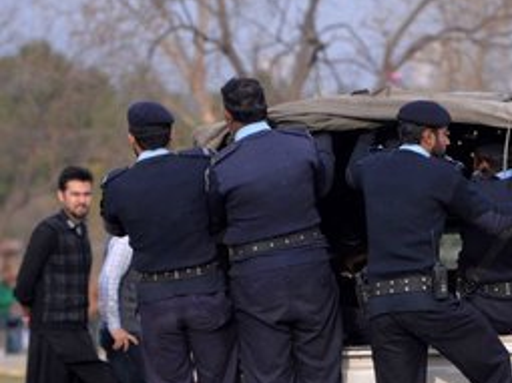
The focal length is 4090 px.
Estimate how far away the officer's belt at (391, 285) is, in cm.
1801.6
